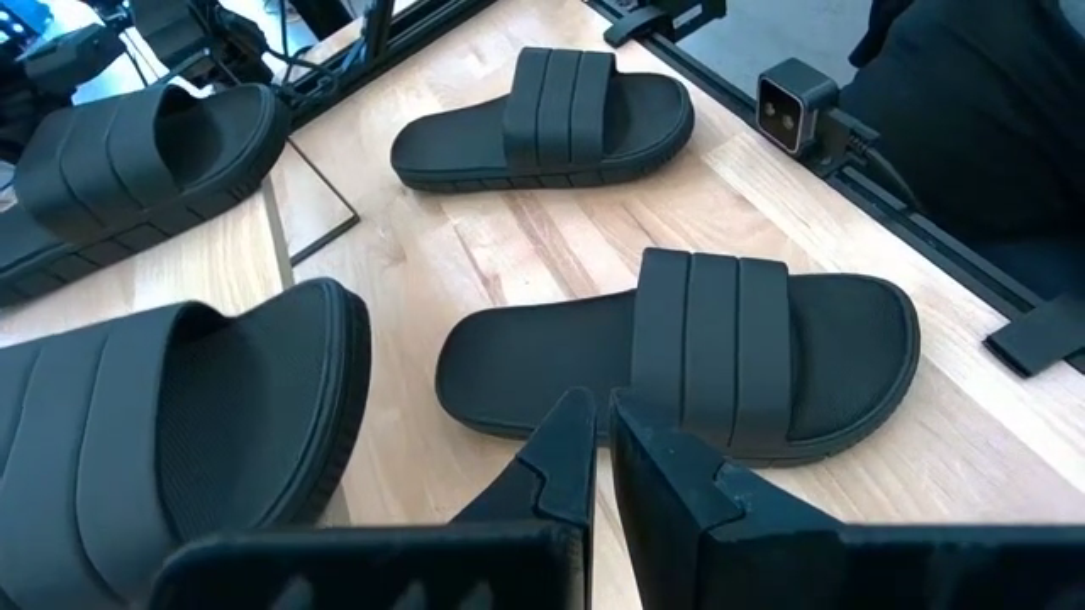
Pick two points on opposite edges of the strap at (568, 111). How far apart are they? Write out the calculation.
True span ≈ 7.2 cm
Edges: (506, 107), (602, 114)
Span in the image = √((602 - 506)² + (114 - 107)²) = 96 px
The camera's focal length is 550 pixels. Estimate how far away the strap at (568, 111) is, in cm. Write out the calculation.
Depth = focal length · true span / span in the image = 550 · 7.2 / 96 = 41.2 cm
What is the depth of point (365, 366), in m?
0.208
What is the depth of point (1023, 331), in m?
0.265
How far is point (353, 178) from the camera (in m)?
0.545
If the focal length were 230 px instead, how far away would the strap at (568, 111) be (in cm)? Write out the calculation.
Depth = focal length · true span / span in the image = 230 · 7.2 / 96 = 17.2 cm
